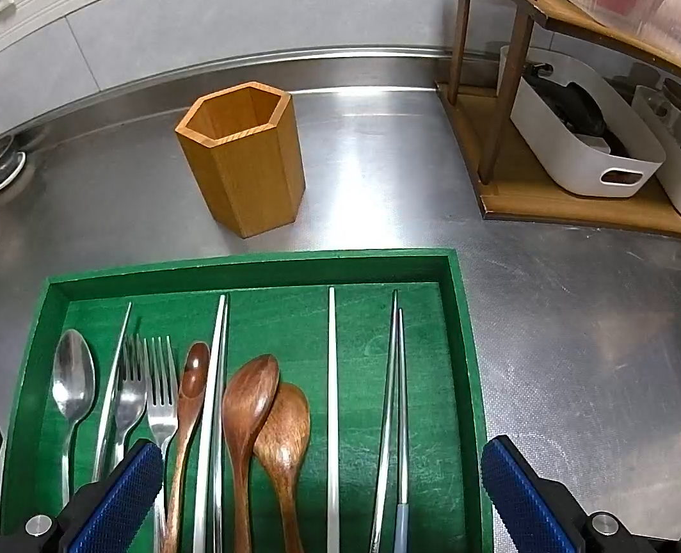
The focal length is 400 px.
The point at (x=470, y=340) vs the point at (x=415, y=255), which is nearer the lens? point at (x=470, y=340)
Compute the norm of the vector from the point at (x=470, y=340) to the point at (x=516, y=178). (Unit: mm) 209
Which is nearer in depth, the point at (x=430, y=58) or the point at (x=516, y=178)? point at (x=516, y=178)
Does the point at (x=286, y=493) appear closer to the camera than the point at (x=543, y=514) in this picture? True or false? False
Say how far the point at (x=286, y=493) is from the point at (x=543, y=514). (Unit: mm) 161
How far into the scene is the point at (x=441, y=413), counting from the camera in mm? 230
